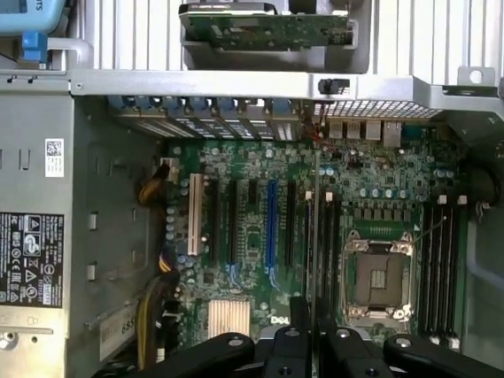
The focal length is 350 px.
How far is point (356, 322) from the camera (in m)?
0.364
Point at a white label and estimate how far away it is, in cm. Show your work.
Position in the image: (54, 145)
Opposite edges: (54, 139), (54, 176)
Apparent span = 176 - 139 = 37 px
True span ~ 2.5 cm
Distance from the camera = focal length * true span / apparent span = 350 * 2.5 / 37 = 23.6 cm
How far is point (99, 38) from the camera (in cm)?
39.9
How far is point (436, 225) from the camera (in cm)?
36.5
